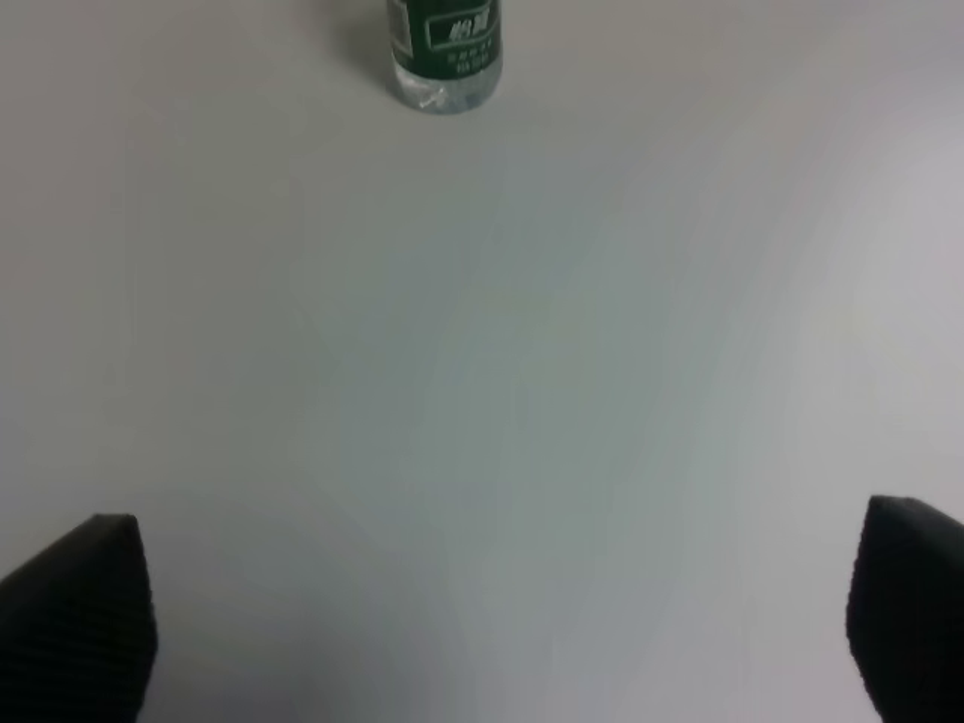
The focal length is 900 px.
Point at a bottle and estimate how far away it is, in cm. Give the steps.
Location: (442, 53)
Opposite edges: (392, 57), (502, 57)
Size in pixels = 502 - 392 = 110 px
True size ~ 5.8 cm
Depth = focal length * true size / size in pixels = 900 * 5.8 / 110 = 47.5 cm
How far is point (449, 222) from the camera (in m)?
0.443
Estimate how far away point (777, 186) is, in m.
0.448
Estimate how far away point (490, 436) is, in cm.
37.1
